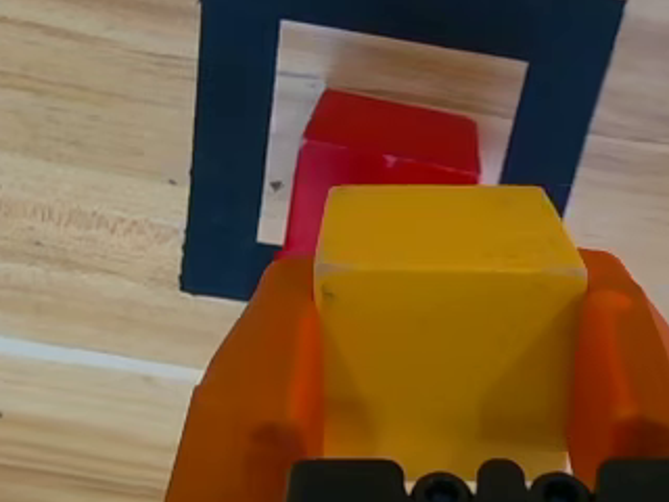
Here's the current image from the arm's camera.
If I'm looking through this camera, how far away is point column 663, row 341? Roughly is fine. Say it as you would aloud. Four inches
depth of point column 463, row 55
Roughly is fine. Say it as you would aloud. Eight inches
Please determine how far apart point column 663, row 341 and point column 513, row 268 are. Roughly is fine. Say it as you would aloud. One inch
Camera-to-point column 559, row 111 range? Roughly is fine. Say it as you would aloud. Eight inches
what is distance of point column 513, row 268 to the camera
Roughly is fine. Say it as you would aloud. Five inches
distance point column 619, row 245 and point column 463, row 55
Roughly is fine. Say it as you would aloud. Three inches
